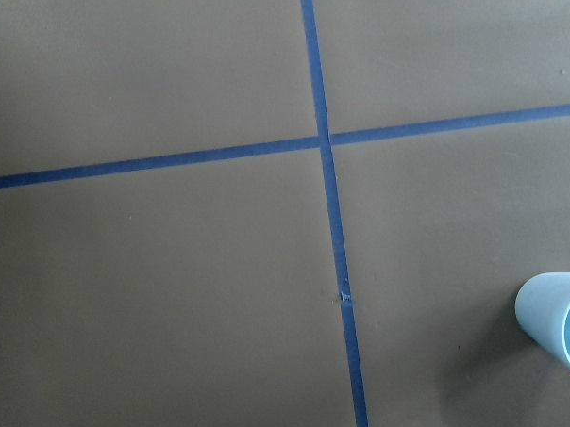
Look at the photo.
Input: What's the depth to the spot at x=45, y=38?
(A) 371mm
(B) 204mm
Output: (A)
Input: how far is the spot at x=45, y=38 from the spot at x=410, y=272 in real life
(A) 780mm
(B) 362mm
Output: (B)
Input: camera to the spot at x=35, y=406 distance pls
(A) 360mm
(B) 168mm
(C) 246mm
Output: (A)
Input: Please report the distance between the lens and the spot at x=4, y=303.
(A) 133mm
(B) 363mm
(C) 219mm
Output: (B)
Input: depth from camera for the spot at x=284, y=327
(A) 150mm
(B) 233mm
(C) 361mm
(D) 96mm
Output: (C)
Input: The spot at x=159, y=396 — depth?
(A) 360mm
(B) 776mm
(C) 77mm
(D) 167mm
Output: (A)
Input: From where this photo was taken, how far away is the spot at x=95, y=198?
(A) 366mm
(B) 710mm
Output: (A)
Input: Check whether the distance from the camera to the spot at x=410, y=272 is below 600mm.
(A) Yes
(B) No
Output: (A)
